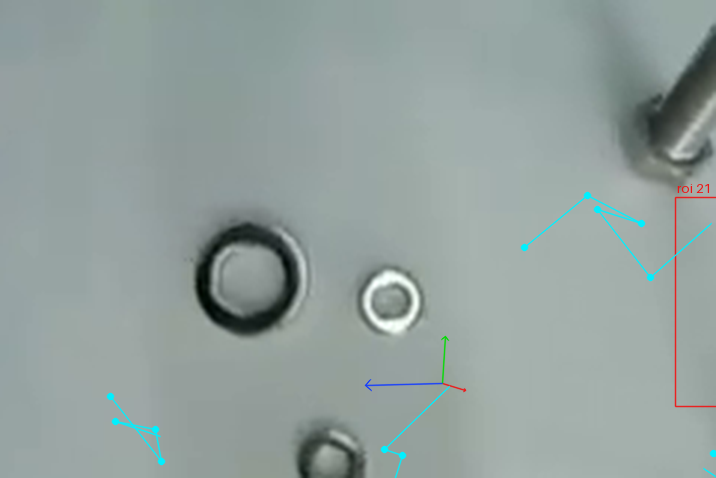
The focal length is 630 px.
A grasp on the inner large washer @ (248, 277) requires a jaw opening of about 34 mm.
